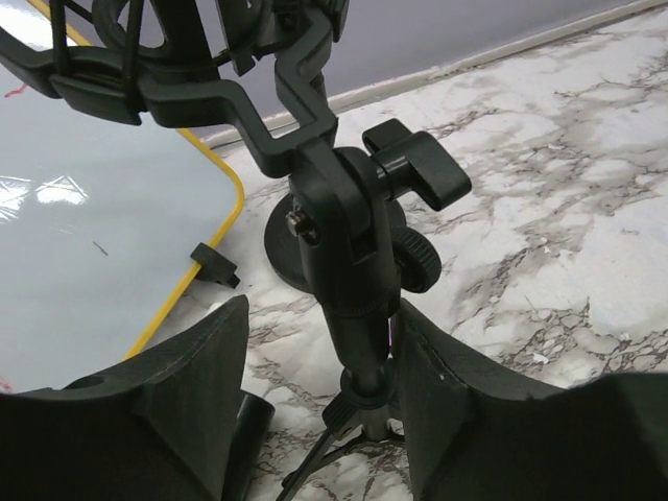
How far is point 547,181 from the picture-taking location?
0.34 meters

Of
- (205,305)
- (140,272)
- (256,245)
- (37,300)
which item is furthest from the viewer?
(256,245)

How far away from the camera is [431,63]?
0.47 metres

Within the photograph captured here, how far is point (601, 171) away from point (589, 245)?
82 mm

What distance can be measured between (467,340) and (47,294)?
0.834 feet

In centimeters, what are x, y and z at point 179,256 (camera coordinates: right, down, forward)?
(-10.8, 0.0, 27.9)

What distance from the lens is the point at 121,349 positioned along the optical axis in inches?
9.87

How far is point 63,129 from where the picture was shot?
24.8 cm

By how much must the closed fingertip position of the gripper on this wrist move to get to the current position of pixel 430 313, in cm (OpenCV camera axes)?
(7.0, 2.1, 12.9)

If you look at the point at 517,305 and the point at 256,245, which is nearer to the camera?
the point at 517,305

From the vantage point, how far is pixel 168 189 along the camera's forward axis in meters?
0.28

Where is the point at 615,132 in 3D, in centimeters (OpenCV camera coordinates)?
(24.8, -11.0, 36.0)

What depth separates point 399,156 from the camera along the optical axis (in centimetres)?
11.1

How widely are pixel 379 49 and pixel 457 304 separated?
30.1cm

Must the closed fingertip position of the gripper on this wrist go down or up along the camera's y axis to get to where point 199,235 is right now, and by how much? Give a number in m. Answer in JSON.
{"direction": "up", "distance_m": 0.033}

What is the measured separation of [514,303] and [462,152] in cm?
15.7

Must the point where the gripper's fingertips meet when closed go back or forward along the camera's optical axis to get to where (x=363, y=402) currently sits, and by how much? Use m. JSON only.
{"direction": "forward", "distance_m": 0.021}

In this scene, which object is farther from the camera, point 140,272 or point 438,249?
point 438,249

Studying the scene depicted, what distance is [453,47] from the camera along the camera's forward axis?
18.29 inches

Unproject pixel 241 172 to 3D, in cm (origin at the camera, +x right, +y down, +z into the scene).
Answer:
(-9.2, -8.0, 39.4)

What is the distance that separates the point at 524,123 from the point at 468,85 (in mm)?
84

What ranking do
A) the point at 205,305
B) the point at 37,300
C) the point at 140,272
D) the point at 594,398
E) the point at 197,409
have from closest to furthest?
the point at 594,398, the point at 197,409, the point at 37,300, the point at 140,272, the point at 205,305

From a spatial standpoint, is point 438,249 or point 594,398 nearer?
point 594,398

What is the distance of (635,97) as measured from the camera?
1.263 ft

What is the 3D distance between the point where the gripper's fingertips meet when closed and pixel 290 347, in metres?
0.14

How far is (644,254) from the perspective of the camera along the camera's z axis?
0.930ft

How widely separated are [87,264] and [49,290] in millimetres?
24
